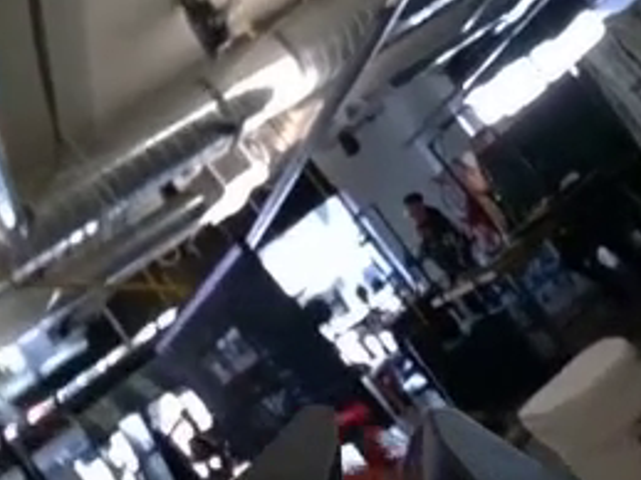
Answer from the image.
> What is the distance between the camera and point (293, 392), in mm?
approx. 1305 millimetres
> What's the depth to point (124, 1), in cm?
approx. 362.6 centimetres
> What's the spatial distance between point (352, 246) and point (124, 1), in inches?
approx. 82.0 inches
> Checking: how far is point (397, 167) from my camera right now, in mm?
approx. 5145 millimetres
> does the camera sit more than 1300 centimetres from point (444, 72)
no
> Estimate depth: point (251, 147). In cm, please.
approx. 513.0 centimetres
